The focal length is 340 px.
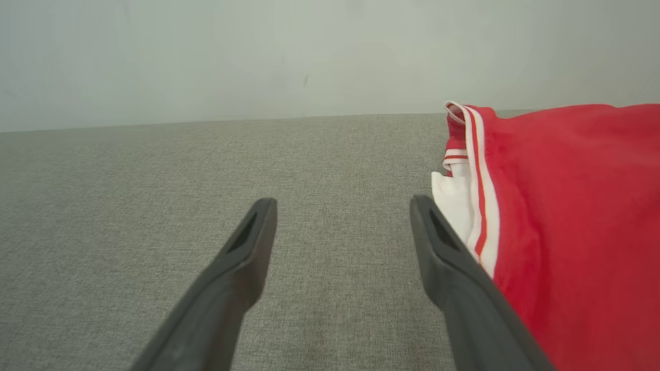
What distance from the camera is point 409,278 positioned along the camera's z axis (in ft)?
0.637

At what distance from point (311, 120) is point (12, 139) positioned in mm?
362

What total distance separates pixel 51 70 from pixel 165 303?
61.0 cm

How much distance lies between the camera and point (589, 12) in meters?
0.436

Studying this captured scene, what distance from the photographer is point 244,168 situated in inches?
12.08

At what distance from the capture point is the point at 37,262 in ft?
0.760

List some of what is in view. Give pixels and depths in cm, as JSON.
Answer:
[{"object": "garment", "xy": [623, 226], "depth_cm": 13.7}]

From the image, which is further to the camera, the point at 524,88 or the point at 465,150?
the point at 524,88

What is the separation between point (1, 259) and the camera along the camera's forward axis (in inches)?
9.33

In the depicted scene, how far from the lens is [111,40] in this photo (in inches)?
21.97

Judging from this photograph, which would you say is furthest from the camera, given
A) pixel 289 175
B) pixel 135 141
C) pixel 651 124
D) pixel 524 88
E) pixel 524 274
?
pixel 524 88

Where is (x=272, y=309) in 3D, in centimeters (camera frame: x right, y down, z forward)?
(-3.2, 6.9, 18.8)

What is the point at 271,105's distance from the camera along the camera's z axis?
1.902 ft

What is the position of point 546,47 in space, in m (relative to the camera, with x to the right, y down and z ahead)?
(0.311, -0.200, 0.468)

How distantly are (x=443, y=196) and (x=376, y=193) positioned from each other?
0.073 m

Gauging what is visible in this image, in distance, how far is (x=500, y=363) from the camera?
59 millimetres

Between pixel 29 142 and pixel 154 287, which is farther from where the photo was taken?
pixel 29 142

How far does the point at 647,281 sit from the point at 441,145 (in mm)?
203
